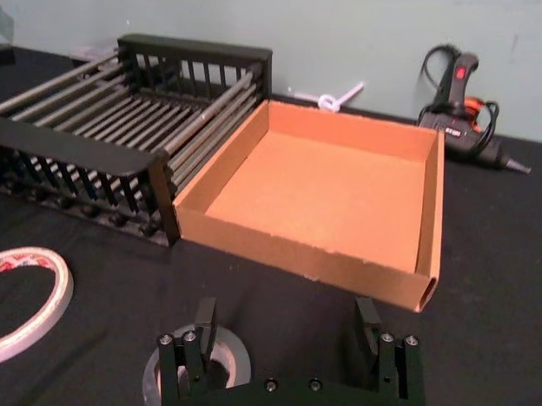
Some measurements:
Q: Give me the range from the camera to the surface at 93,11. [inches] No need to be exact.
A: 23 in
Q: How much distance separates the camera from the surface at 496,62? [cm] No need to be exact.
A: 37 cm
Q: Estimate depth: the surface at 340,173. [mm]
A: 365 mm
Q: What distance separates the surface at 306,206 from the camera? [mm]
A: 327 mm
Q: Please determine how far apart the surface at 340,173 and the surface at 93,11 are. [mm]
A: 524 mm
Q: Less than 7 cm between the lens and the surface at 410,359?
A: no
